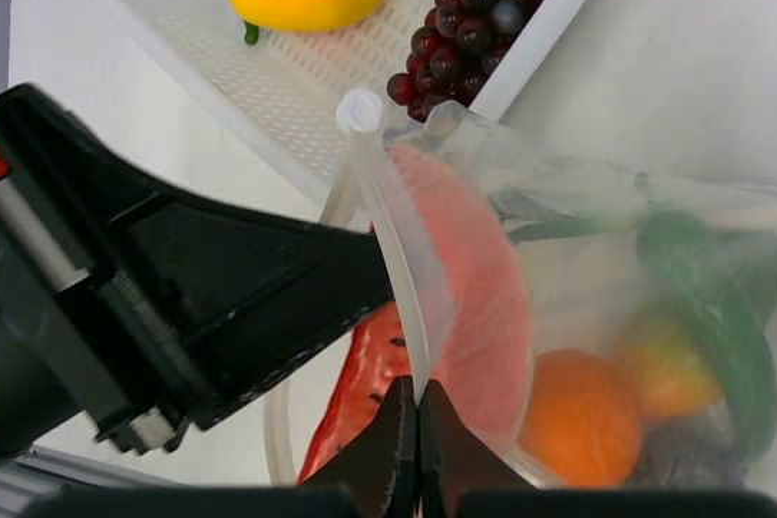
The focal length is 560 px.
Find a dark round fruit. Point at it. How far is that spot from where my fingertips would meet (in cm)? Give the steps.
Where the fingertips would meet: pixel (417, 392), depth ≈ 14.9 cm
Dark round fruit: pixel (473, 33), depth ≈ 31.7 cm
Ahead = object depth - fingertip depth = 31.7 - 14.9 = 16.8 cm
Right of the fingertips ≈ 3.0 cm
Down from the fingertips ≈ -18.1 cm
Total distance = √(ahead² + right² + down²) = √(16.8² + 3.0² + (-18.1)²) = 24.9 cm
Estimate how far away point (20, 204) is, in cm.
13.5
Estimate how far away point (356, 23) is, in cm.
42.4
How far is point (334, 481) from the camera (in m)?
0.08
